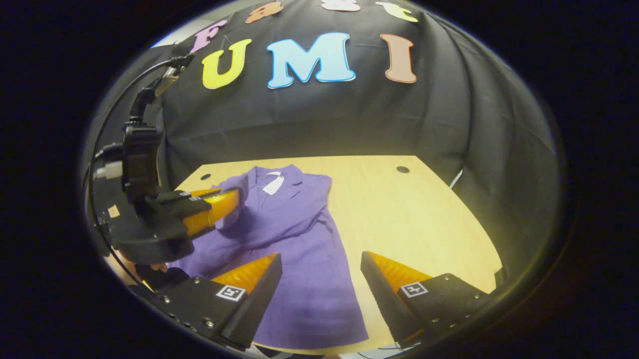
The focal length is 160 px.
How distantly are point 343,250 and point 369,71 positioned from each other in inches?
26.10

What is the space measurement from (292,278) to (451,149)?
817 millimetres

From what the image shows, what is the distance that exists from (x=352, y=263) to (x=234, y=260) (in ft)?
0.767

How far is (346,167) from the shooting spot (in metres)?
0.578

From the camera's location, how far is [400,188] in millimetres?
451

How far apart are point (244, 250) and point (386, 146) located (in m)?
0.664

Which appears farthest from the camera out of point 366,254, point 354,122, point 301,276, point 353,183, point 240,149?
point 240,149

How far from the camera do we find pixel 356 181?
499 millimetres

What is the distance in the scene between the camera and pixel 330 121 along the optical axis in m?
0.582

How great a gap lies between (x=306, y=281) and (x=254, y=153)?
62.9 cm

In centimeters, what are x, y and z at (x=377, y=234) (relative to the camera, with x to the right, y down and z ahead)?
(12.5, 12.5, 31.7)

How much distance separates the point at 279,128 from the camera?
602 mm

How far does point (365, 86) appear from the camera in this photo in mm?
482

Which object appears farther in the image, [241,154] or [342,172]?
[241,154]

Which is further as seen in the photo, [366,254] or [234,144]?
[234,144]

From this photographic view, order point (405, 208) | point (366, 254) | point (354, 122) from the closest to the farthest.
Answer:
point (366, 254), point (405, 208), point (354, 122)

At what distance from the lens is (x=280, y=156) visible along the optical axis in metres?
0.678

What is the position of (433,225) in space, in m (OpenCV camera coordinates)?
(0.279, 0.117, 0.312)

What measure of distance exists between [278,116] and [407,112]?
21.16 inches

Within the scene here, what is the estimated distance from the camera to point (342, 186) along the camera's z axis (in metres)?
0.478

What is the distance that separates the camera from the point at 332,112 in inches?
22.01

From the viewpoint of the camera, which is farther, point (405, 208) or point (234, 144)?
point (234, 144)

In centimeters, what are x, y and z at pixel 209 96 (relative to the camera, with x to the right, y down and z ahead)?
(-52.5, -46.8, 50.5)
